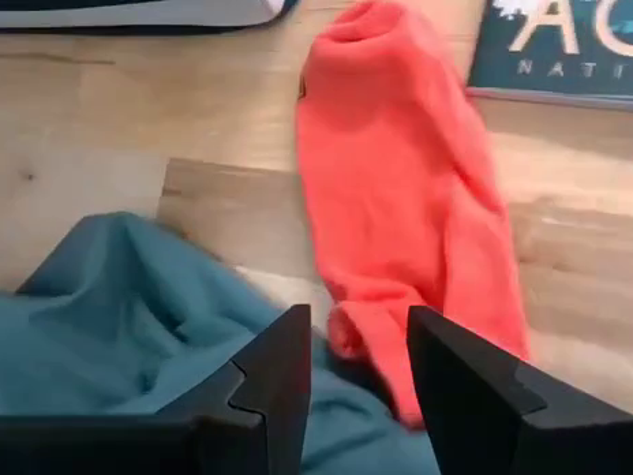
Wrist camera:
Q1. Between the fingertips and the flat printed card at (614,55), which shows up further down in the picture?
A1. the fingertips

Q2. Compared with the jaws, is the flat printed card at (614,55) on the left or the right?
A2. right

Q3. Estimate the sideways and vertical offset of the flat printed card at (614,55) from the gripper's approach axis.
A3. right 8.6 cm; up 6.4 cm

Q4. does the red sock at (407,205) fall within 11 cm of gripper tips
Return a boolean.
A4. true

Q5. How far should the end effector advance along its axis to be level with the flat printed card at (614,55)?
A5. 6.2 cm

